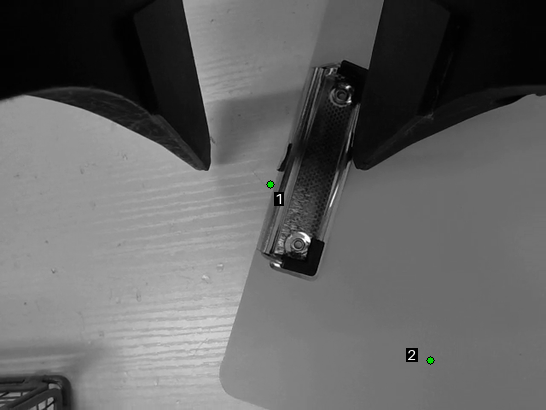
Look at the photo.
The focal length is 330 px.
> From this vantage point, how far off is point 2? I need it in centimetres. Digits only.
14.1
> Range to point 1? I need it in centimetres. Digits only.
15.6
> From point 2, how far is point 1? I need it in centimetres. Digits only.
10.3
